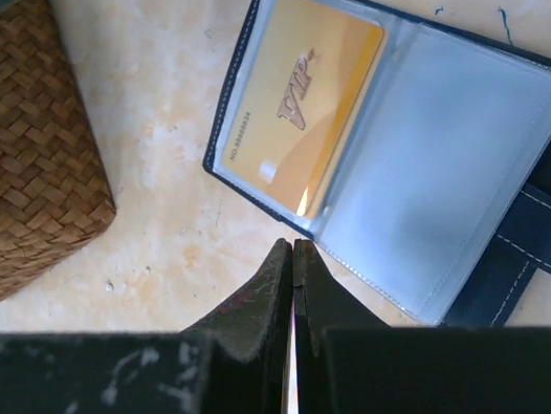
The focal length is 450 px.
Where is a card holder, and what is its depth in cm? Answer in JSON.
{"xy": [398, 233], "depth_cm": 17.0}
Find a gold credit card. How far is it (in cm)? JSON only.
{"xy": [322, 44], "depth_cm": 18.8}
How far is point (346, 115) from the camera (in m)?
0.185
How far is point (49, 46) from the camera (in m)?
0.298
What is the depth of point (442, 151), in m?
0.161
